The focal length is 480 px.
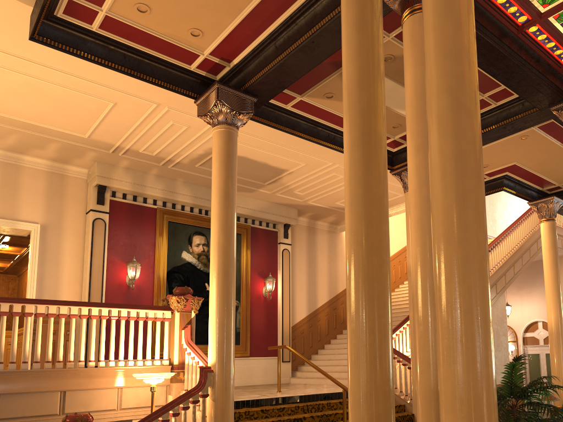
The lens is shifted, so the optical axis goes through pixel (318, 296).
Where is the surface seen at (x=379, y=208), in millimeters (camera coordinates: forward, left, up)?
(3673, -455, 673)

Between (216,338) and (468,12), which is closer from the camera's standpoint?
(468,12)

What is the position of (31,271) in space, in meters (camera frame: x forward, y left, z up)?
(9.39, 5.67, 0.49)

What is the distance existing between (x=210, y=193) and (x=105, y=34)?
18.7ft

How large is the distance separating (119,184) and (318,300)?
6417 mm

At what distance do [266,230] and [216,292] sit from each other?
6897mm

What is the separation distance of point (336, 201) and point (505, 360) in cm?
665

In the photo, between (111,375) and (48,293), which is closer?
(111,375)

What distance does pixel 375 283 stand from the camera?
3578 millimetres

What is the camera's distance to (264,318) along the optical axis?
41.5ft

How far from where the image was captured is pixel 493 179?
11.1 m

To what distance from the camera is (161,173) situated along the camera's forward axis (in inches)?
417

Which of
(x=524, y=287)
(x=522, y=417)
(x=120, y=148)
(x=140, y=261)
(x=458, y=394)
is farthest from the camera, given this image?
(x=524, y=287)

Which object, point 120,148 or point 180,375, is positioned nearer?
point 180,375

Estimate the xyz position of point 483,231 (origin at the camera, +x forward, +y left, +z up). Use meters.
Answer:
(3.02, -1.03, 0.41)

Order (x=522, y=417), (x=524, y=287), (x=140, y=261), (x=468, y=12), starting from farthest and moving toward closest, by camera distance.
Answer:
1. (x=524, y=287)
2. (x=140, y=261)
3. (x=522, y=417)
4. (x=468, y=12)

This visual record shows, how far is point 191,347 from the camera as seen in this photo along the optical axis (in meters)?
6.99

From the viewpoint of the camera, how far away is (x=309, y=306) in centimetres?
1403

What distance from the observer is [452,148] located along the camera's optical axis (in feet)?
10.1

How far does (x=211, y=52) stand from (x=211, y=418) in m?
4.81

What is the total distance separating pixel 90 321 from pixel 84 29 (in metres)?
5.70

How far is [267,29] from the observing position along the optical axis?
590cm

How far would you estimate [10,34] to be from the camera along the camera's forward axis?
6067 mm
